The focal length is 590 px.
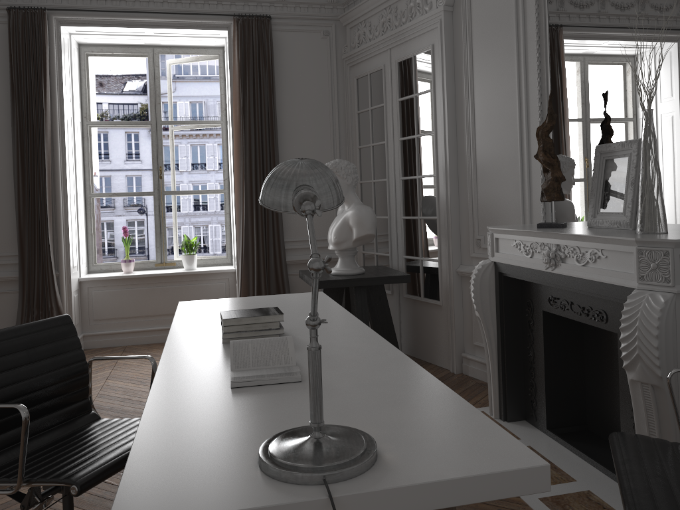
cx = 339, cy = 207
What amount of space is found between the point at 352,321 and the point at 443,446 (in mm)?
1465

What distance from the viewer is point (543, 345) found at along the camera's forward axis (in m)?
3.22

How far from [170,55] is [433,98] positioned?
18.6 feet

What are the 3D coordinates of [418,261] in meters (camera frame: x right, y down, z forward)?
(0.64, 0.44, 4.83)

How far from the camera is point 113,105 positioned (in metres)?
8.68

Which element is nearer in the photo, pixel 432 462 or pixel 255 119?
pixel 432 462

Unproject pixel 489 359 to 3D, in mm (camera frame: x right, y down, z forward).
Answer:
(898, 917, 3536)

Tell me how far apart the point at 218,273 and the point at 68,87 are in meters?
2.26

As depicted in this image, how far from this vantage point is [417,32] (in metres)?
4.69

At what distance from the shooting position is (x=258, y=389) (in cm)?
183

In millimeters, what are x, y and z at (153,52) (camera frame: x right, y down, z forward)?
(-1934, -1612, 6094)

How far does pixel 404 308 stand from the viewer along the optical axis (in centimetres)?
502

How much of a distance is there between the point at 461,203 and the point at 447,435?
3108 millimetres

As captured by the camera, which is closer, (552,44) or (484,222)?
(552,44)

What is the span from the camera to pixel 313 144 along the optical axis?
5789 mm

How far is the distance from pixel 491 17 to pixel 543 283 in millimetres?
2009

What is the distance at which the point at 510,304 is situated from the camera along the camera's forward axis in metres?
3.43

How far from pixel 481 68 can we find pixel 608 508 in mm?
2819

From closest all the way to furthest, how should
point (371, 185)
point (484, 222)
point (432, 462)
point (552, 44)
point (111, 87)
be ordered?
point (432, 462)
point (552, 44)
point (484, 222)
point (371, 185)
point (111, 87)

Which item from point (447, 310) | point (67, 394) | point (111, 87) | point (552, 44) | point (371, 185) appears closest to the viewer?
point (67, 394)

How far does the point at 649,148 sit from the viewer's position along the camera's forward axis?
2.47 meters

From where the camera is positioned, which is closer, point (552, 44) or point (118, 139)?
point (552, 44)

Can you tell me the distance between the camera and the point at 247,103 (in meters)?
5.52
